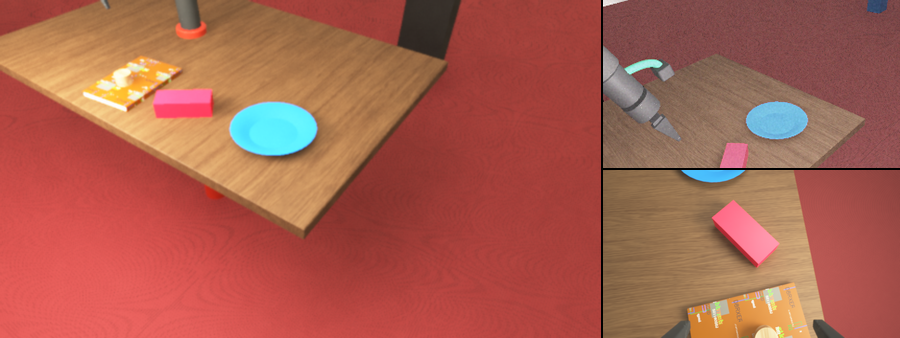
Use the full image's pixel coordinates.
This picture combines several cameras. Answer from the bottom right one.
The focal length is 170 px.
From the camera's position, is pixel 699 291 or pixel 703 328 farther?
pixel 699 291

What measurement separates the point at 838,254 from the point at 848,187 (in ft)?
1.746

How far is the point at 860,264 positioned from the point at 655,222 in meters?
1.188

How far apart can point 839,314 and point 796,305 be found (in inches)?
34.38

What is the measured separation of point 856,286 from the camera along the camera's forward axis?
1.056m

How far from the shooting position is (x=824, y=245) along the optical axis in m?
1.117

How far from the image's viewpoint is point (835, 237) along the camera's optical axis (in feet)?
3.728

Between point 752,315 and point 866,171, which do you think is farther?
point 866,171

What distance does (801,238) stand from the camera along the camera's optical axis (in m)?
0.360

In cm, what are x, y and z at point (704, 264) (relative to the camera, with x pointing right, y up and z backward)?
(-9.4, -2.2, -33.5)

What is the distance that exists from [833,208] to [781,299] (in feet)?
3.629

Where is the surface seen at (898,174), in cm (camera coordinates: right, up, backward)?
(114.8, 62.1, -130.0)

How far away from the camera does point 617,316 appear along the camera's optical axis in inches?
11.95

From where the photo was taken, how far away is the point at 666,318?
0.307 meters

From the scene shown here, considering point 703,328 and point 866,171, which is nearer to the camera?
point 703,328

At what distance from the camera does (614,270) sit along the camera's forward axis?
0.324m

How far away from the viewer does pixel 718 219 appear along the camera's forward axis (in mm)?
319
